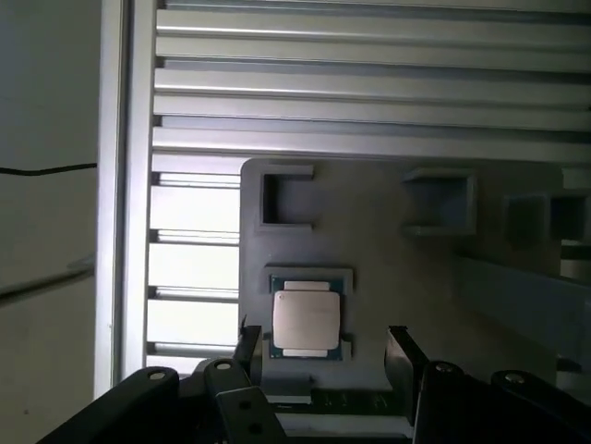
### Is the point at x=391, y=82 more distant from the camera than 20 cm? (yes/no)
Yes

